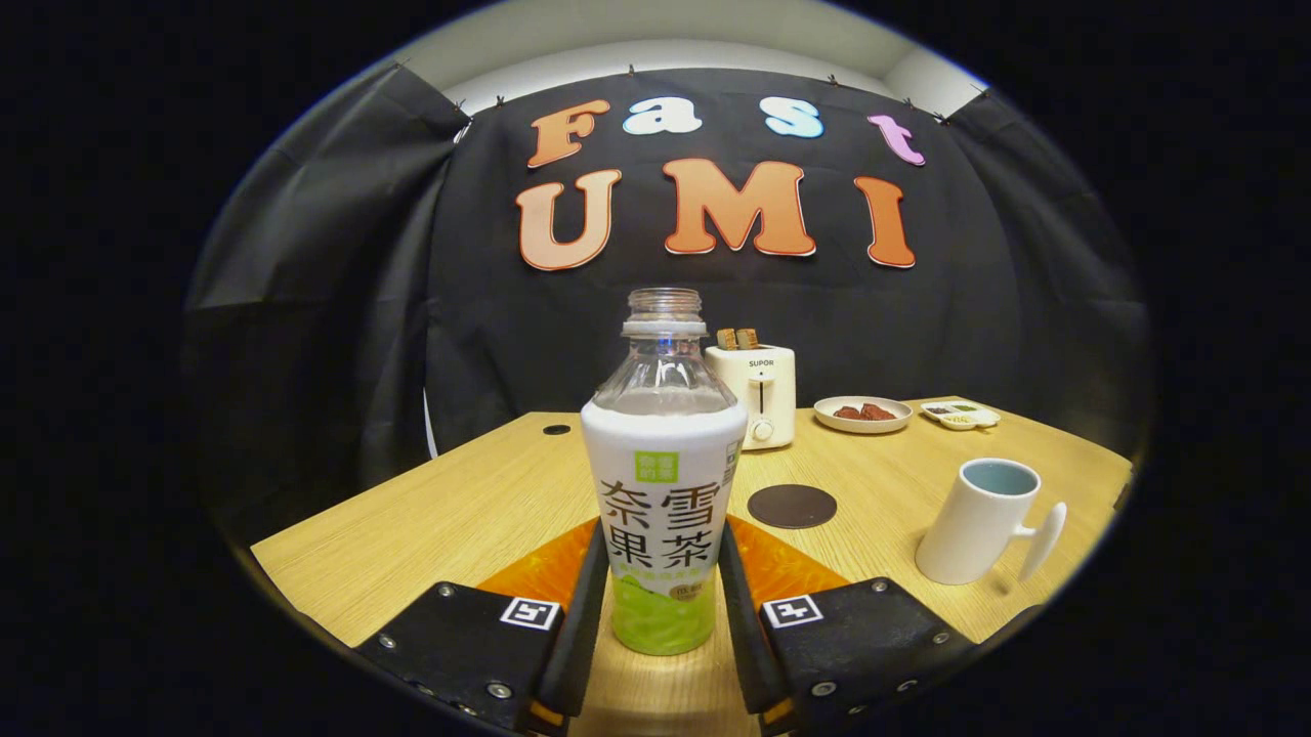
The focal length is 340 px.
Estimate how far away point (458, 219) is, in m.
0.75
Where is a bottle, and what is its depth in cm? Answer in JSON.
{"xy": [662, 413], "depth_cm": 9.4}
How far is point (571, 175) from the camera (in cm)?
71.2
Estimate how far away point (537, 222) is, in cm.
73.6
